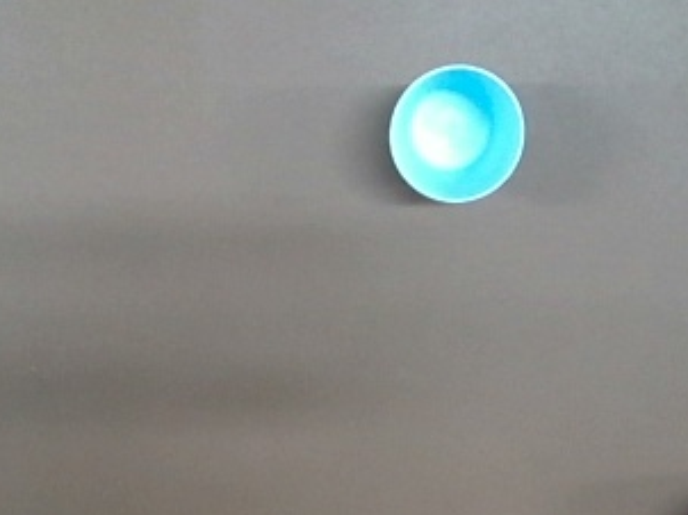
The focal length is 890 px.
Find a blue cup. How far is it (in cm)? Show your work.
Location: (459, 128)
Edges: (456, 67), (456, 201)
Size in the image = 201 - 67 = 134 px
Actual size ≈ 8.1 cm
Depth = focal length × actual size / size in the image = 890 × 8.1 / 134 = 53.8 cm
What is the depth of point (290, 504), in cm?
66.7
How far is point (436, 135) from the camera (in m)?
0.56
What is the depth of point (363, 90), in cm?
57.4
